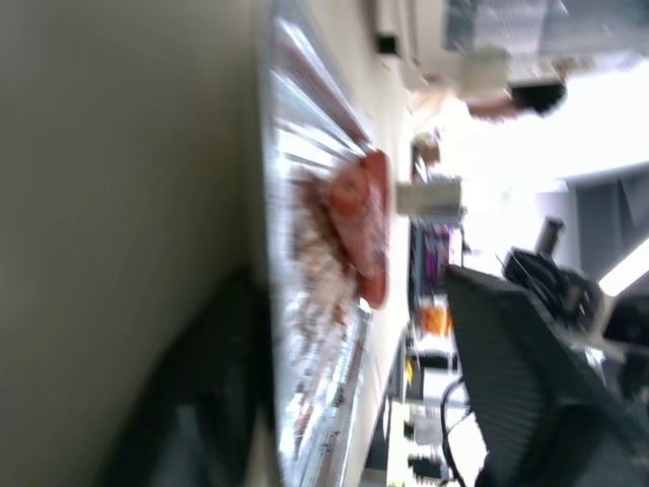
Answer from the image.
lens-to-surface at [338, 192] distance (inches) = 5.3
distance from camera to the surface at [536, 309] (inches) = 2.8
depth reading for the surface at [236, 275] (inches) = 3.0
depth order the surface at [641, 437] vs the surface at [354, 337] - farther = surface at [354, 337]
